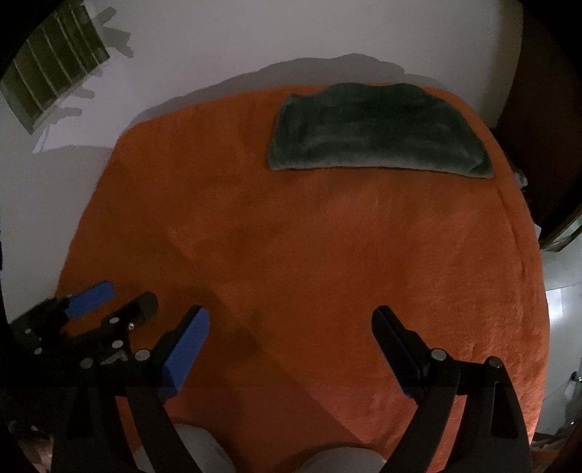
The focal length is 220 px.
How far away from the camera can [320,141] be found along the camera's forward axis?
18.47 inches

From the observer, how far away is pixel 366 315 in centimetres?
30.8

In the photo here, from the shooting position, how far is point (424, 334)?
27.6 cm

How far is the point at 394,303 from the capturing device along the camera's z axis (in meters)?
0.309

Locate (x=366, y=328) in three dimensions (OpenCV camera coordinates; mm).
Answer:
(110, 120, 299)

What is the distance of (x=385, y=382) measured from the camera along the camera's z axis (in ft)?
0.822

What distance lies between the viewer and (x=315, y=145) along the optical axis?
1.538 ft

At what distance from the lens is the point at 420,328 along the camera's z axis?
28.1cm

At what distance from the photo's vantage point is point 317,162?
0.453 metres
